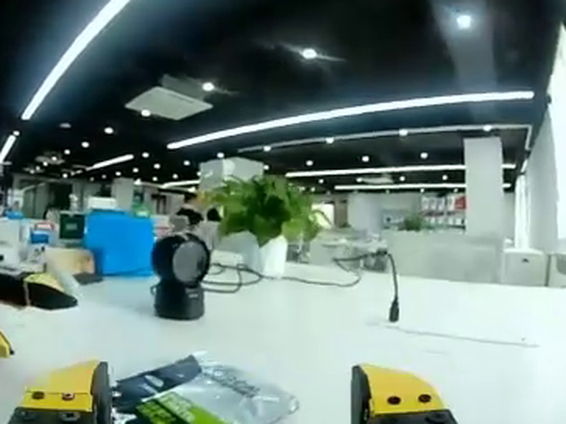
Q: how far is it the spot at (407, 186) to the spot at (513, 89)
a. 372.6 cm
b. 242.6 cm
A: b. 242.6 cm
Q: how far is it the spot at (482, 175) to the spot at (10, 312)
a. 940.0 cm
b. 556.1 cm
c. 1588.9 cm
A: b. 556.1 cm
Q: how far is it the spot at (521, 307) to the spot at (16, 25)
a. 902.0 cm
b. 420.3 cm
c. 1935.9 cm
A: b. 420.3 cm
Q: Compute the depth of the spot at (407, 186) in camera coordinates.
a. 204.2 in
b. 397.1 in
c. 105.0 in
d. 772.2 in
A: a. 204.2 in
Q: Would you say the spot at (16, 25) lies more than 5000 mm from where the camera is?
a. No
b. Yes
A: a. No
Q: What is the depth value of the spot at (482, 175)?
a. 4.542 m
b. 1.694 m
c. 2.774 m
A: a. 4.542 m
